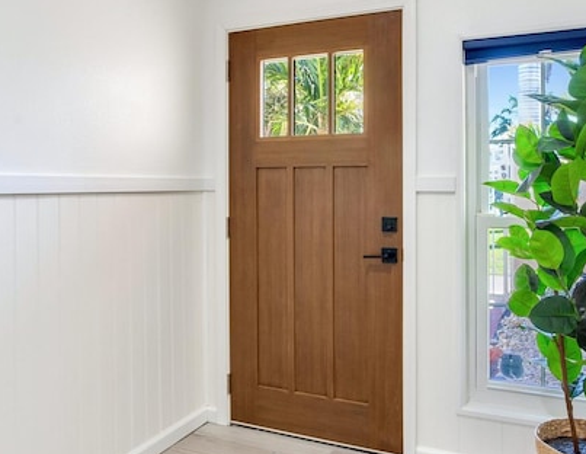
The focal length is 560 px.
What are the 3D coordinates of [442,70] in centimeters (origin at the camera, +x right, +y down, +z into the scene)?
(66, -70, 251)

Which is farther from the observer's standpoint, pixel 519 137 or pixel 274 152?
pixel 274 152

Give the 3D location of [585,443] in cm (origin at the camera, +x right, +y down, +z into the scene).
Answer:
(107, 79, 214)

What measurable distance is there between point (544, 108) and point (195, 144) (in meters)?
1.66

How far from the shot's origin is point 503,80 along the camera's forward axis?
2502 mm

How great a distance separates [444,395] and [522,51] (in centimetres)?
155

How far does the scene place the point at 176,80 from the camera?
2.77m

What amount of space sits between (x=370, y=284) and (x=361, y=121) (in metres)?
0.78

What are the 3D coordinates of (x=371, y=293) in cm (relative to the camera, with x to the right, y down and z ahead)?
(37, 31, 271)

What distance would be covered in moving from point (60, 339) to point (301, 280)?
3.91 ft

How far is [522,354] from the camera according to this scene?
2557 mm

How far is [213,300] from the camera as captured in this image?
9.97 ft

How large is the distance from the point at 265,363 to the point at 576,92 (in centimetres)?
192

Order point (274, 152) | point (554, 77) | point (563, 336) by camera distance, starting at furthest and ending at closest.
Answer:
point (274, 152) → point (554, 77) → point (563, 336)

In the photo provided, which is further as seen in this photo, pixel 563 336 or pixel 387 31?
pixel 387 31

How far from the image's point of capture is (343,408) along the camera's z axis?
2785 millimetres

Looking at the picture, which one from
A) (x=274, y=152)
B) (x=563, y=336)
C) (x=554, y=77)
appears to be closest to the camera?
(x=563, y=336)

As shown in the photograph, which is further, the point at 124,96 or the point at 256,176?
the point at 256,176

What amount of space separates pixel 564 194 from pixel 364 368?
50.8 inches

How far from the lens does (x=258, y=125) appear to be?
2906 mm

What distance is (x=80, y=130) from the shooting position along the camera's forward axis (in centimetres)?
220

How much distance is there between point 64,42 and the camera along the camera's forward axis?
211cm

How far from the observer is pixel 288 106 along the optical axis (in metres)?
2.84
